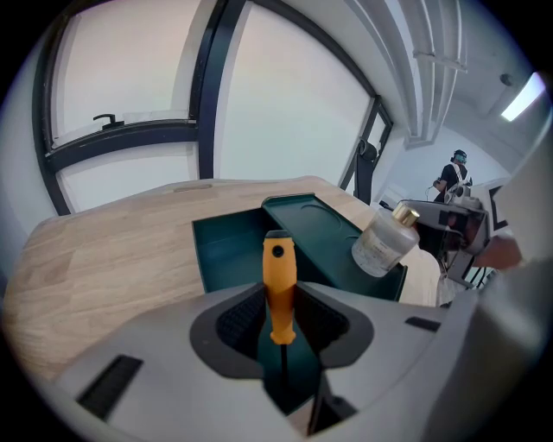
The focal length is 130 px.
1. For the log: distance between the spot at <285, 246> and the spot at <359, 224>, in inches?
15.2 inches
2. Report the depth value at the spot at <162, 179>. Give it in inches.
20.7 inches
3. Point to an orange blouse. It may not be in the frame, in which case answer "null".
null
4. Which is at a greater distance from the camera, the spot at <241, 192> or the orange-handled screwdriver? It may not be in the frame, in which case answer "null".
the spot at <241, 192>
